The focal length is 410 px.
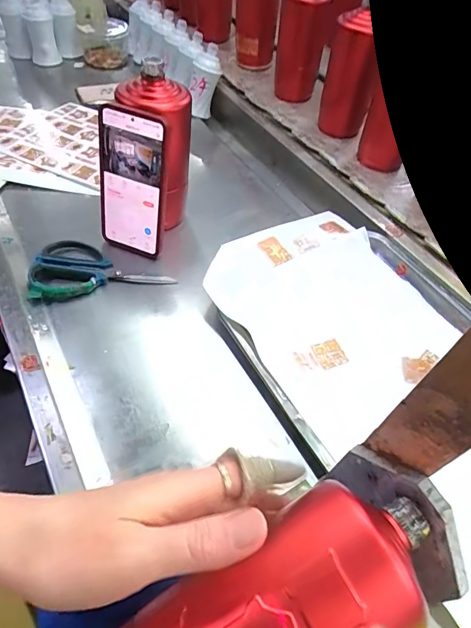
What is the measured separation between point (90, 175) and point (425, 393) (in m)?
0.557

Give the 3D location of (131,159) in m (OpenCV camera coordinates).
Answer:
(-0.117, -0.173, 0.448)

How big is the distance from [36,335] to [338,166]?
516 mm

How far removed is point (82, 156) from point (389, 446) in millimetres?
613

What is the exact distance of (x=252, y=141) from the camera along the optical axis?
2.578 feet

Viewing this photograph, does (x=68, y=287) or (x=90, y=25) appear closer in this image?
(x=68, y=287)

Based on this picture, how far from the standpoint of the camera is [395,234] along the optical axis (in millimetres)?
546

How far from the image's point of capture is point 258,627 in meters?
0.199

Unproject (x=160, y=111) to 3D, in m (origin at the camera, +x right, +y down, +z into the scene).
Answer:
(-0.079, -0.215, 0.425)

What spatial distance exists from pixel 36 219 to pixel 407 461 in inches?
20.54

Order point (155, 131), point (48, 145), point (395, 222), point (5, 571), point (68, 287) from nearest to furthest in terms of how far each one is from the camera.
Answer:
1. point (5, 571)
2. point (155, 131)
3. point (68, 287)
4. point (395, 222)
5. point (48, 145)

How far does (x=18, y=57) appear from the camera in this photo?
88.7 centimetres

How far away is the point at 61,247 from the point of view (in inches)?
19.74

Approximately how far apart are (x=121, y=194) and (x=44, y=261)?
0.399ft

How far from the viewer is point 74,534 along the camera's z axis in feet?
0.593

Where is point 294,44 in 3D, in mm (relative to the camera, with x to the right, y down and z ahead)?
(107, -495, 732)

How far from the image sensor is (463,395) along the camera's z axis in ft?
0.670

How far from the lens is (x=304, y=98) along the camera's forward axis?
2.637ft

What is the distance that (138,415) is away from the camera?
385mm

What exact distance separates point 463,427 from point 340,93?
631 mm

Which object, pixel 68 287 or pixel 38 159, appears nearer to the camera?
pixel 68 287

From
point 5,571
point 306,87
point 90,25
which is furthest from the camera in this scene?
point 90,25

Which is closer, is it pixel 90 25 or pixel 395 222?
pixel 395 222
